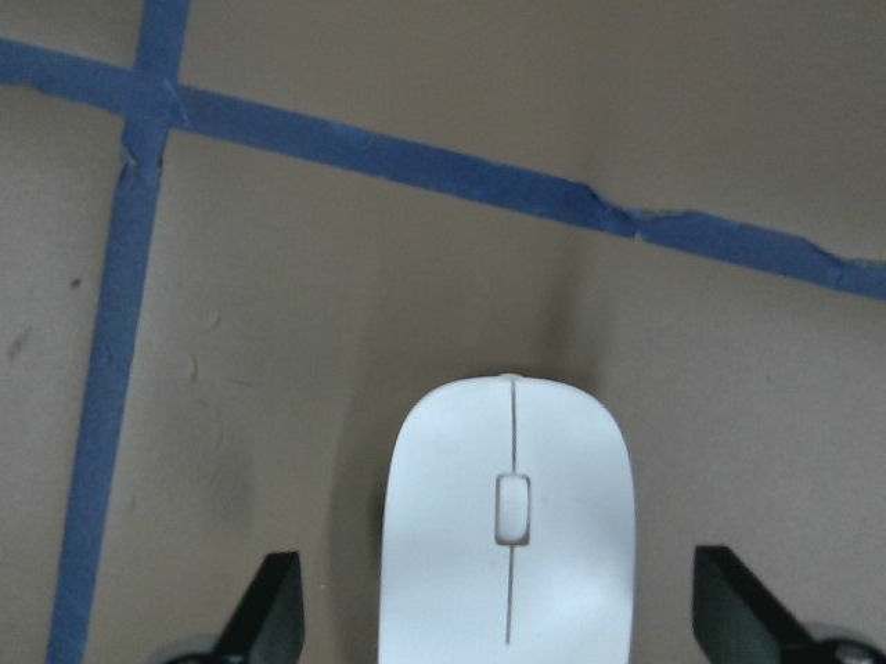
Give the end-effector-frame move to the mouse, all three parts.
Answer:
Right: 0.1 cm, up: 1.7 cm and back: 2.1 cm
